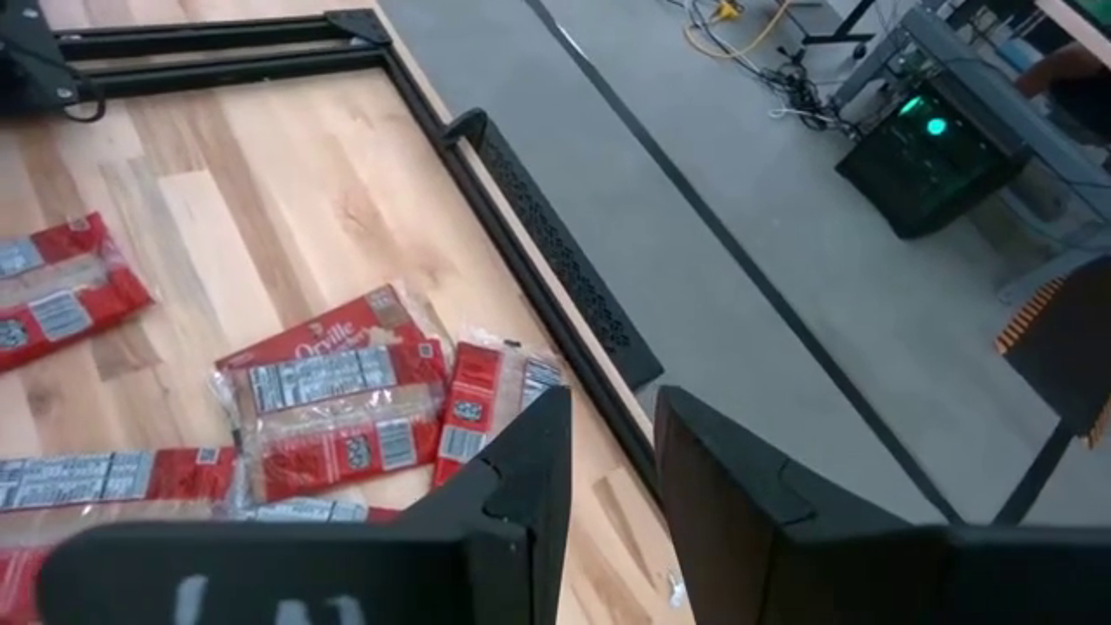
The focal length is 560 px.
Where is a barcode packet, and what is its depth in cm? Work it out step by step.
Position in the image: (337, 410)
Edges: (237, 437), (441, 403)
Apparent size = √((441 - 237)² + (437 - 403)²) = 207 px
Real size ≈ 16.1 cm
Depth = focal length × real size / apparent size = 560 × 16.1 / 207 = 43.6 cm
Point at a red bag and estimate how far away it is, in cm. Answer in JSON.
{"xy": [72, 287], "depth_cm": 43.2}
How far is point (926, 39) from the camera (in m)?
2.38
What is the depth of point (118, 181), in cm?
50.2
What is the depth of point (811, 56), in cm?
319.4
